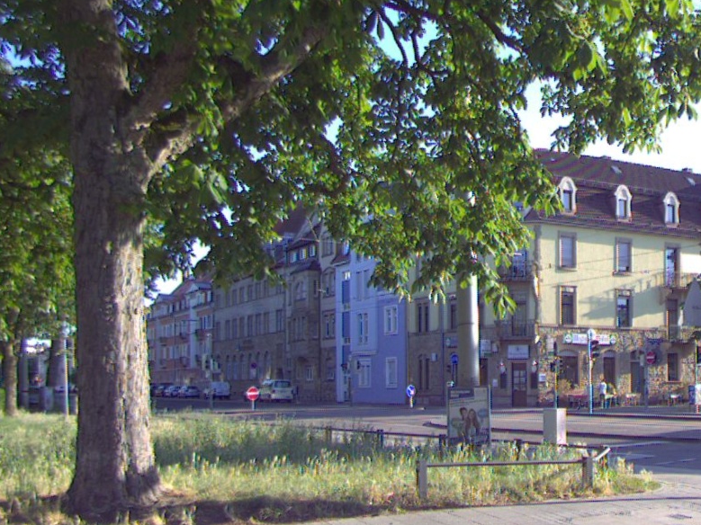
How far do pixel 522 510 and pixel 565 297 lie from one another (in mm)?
48975

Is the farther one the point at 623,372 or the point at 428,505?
the point at 623,372

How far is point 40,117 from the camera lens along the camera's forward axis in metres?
8.86

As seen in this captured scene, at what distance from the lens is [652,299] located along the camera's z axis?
58.1m

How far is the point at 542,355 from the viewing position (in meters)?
54.4

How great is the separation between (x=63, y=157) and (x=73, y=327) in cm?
141

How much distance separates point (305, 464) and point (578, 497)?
4.30m

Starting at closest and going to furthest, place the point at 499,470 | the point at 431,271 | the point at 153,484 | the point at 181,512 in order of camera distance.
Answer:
the point at 181,512 → the point at 153,484 → the point at 499,470 → the point at 431,271

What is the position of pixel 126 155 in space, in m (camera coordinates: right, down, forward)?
(-1.89, -0.87, 8.34)

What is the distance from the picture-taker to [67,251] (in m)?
8.26

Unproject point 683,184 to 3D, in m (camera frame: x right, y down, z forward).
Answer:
(24.39, -5.72, 62.98)

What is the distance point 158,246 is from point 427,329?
50819 mm

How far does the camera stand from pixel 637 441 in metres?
18.6

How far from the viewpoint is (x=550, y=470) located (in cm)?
953

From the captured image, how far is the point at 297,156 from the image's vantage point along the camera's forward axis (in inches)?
498

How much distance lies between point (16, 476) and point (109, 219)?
135 inches

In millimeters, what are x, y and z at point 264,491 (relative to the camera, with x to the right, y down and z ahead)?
(-778, 2034, 8300)

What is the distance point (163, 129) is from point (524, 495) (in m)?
4.85

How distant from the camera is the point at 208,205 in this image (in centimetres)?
976

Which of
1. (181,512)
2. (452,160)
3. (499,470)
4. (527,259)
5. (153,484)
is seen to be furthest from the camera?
(527,259)

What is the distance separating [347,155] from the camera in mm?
12729

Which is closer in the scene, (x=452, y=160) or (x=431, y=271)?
(x=452, y=160)

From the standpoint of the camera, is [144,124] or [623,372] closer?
[144,124]
